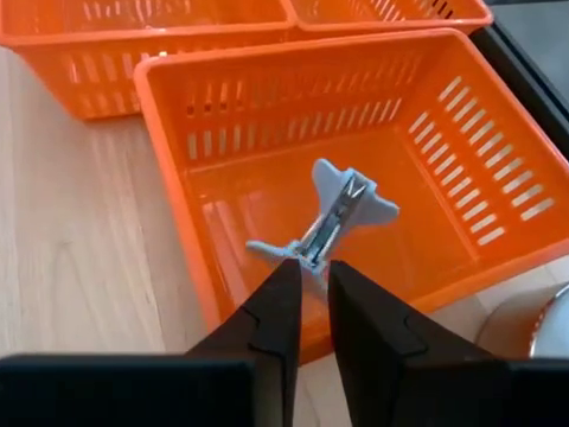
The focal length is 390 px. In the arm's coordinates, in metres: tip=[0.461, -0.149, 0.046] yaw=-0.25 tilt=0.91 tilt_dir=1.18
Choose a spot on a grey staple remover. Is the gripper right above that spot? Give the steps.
Grey staple remover: pixel (326, 222)
Where the gripper would land: (282, 327)
Error right in the image ≈ 0.008 m
Error up in the image ≈ 0.027 m
Image right, in the arm's axes = (cos(yaw), sin(yaw)) = (cos(-0.25), sin(-0.25)) = (0.969, -0.247)
Image up, in the arm's axes = (-sin(yaw), cos(yaw)) = (0.247, 0.969)
Move = error right * image right + error up * image up = 0.008 * (0.969, -0.247) + 0.027 * (0.247, 0.969) = (0.014, 0.024) m
New position = tip + move = (0.461, -0.149) + (0.014, 0.024) = (0.475, -0.125) m
Distance to move = sqrt(0.014^2 + 0.024^2) = 0.028 m
Lined up (within 0.02 m)? 0.028 >= 0.02, so no
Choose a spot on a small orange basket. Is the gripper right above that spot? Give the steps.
Small orange basket: pixel (520, 178)
Where the gripper would land: (282, 327)
Error right in the image ≈ 0.098 m
Error up in the image ≈ 0.060 m
Image right, in the arm's axes = (cos(yaw), sin(yaw)) = (cos(-0.25), sin(-0.25)) = (0.969, -0.247)
Image up, in the arm's axes = (-sin(yaw), cos(yaw)) = (0.247, 0.969)
Move = error right * image right + error up * image up = 0.098 * (0.969, -0.247) + 0.060 * (0.247, 0.969) = (0.110, 0.034) m
New position = tip + move = (0.461, -0.149) + (0.110, 0.034) = (0.571, -0.115) m
Distance to move = sqrt(0.110^2 + 0.034^2) = 0.115 m
Lined up (within 0.02 m)? 0.115 >= 0.02, so no
